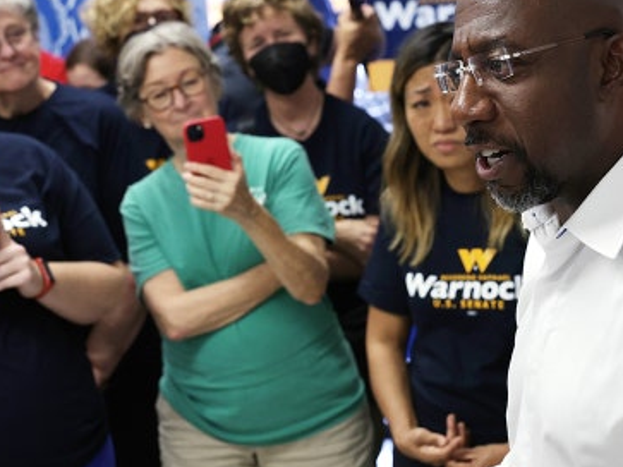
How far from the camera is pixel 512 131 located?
1396mm

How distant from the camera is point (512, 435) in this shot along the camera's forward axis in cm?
167

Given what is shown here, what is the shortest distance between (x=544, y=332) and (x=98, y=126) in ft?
7.63

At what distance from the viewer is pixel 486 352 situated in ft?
9.03

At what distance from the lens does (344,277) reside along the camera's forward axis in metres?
3.41

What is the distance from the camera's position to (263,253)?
2.94 meters

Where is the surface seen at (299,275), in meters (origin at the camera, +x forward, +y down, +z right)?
(2.94, 0.10, -0.03)

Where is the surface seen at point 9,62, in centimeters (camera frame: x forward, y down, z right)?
(347, -46, -82)

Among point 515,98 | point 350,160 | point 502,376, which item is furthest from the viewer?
point 350,160

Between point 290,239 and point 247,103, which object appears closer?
point 290,239

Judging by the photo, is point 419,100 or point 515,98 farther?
point 419,100

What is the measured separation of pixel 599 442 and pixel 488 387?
145 centimetres

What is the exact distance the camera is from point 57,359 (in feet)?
9.41

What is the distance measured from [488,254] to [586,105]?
1417 millimetres

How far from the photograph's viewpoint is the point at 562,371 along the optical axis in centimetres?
138

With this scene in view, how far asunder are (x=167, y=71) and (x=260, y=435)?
3.01 feet

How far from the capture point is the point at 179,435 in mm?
3163

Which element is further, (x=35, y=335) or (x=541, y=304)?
(x=35, y=335)

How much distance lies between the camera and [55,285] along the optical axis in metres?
2.80

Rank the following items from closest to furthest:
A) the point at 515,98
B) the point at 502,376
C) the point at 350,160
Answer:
the point at 515,98 < the point at 502,376 < the point at 350,160

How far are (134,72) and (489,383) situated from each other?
1.17 m

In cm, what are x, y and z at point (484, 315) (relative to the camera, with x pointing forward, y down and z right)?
(275, 18, 38)

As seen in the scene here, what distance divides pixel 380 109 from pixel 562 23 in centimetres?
369
